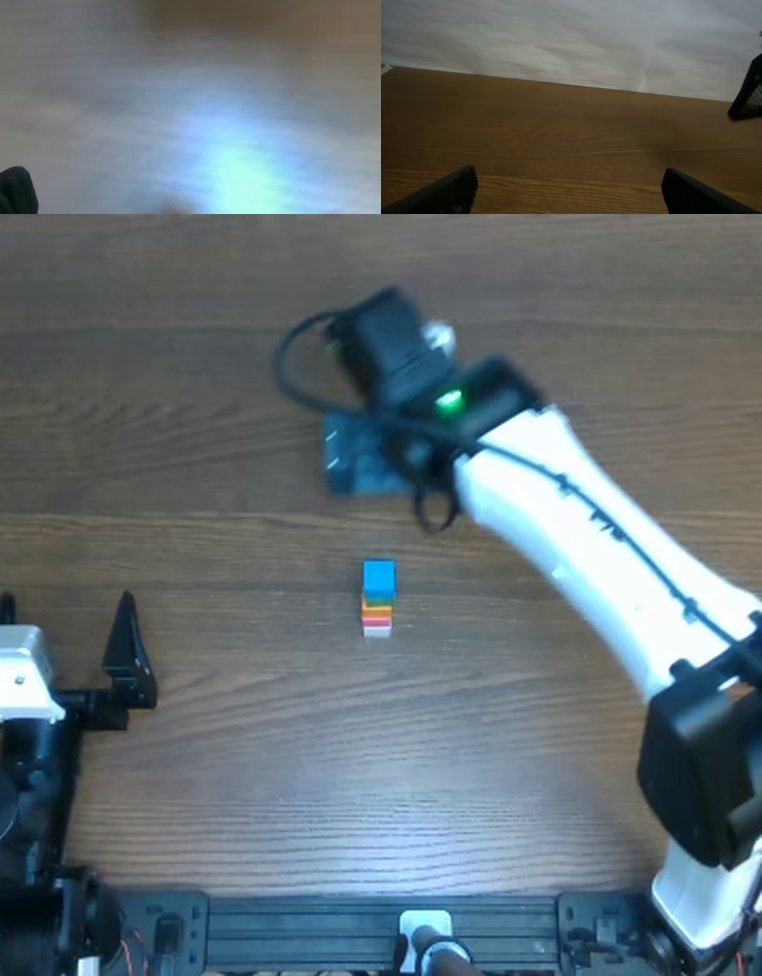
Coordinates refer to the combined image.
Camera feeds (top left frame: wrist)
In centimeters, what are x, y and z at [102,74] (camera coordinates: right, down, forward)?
(-5.2, -2.0, 24.1)

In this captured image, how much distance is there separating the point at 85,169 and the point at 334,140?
0.15 meters

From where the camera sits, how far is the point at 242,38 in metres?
0.23

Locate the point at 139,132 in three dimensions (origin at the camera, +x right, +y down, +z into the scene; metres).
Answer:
(-0.030, 0.015, 0.243)

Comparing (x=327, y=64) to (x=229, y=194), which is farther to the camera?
(x=229, y=194)

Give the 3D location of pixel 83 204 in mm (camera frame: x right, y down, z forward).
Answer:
(-66, 60, 256)

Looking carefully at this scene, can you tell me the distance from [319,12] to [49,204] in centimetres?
20.2

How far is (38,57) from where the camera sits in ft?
0.81

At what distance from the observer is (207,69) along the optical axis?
0.23 m

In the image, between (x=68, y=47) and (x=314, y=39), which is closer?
(x=314, y=39)

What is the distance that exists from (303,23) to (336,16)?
0.74 inches

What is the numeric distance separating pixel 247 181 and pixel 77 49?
12.9cm

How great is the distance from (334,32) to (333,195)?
9.4 centimetres

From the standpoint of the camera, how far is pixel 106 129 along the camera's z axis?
9.69 inches

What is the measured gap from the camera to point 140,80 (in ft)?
0.78

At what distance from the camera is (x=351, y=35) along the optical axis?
0.707 ft

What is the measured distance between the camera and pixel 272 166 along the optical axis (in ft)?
0.77

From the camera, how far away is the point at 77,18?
0.24 m

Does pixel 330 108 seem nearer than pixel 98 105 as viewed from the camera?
Yes

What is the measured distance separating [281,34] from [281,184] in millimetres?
88

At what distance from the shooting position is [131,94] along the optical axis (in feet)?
0.79
